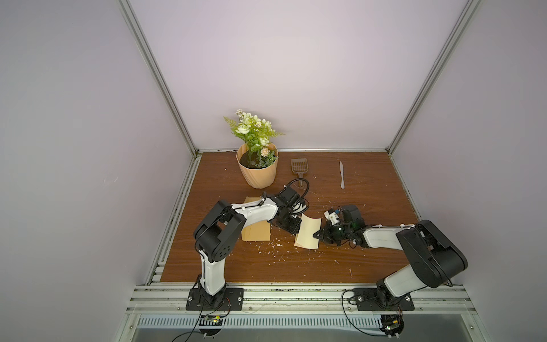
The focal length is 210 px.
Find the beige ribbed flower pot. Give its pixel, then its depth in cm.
(261, 178), 96.6 cm
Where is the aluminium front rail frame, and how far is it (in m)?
(259, 299), 0.765 m
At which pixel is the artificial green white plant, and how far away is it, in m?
(257, 136), 0.878 m
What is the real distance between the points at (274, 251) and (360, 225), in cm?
36.6
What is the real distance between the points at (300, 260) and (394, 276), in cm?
34.9
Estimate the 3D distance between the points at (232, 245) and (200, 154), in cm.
86.6
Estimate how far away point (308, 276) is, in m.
0.800
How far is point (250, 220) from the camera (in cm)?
57.5
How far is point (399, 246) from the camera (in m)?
0.540
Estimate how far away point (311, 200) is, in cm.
102.2
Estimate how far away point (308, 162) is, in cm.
116.0
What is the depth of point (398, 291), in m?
0.608
